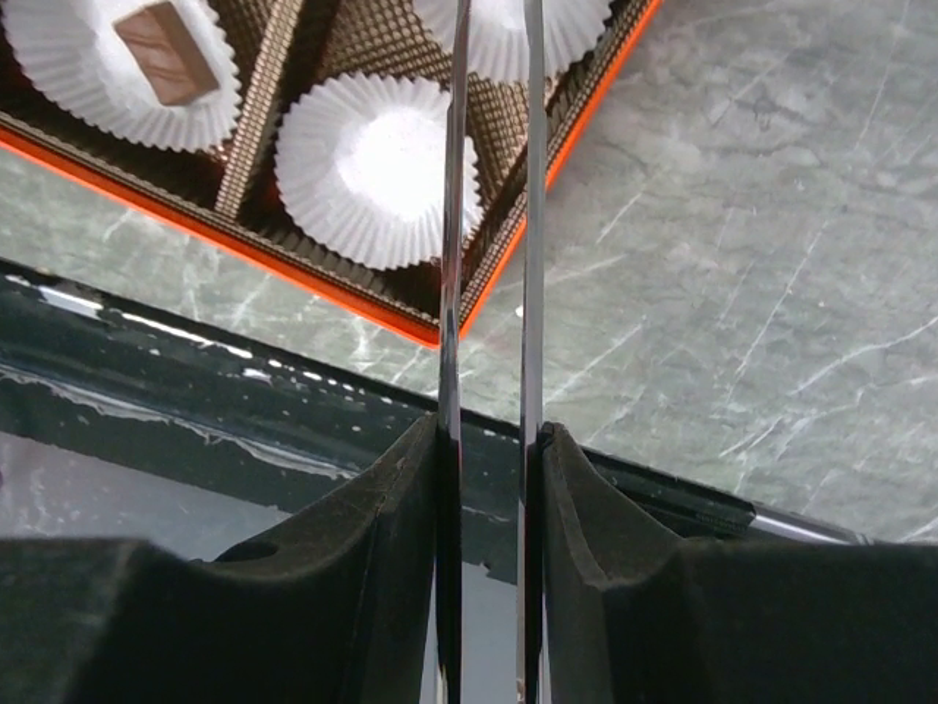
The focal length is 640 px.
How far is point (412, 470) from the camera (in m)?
0.11
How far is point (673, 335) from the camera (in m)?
0.33
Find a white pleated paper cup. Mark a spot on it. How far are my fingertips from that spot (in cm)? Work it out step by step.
Where the fingertips would meet: at (490, 429), depth: about 14.9 cm
White pleated paper cup: at (364, 131), depth: about 26.7 cm
Forward = object depth - fingertip depth = 26.7 - 14.9 = 11.8 cm
Right of the fingertips: about -5.8 cm
Down from the fingertips: about -11.0 cm
Straight-line distance = sqrt(forward^2 + right^2 + down^2) = sqrt(11.8^2 + (-5.8)^2 + (-11.0)^2) = 17.1 cm
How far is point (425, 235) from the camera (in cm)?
28.0
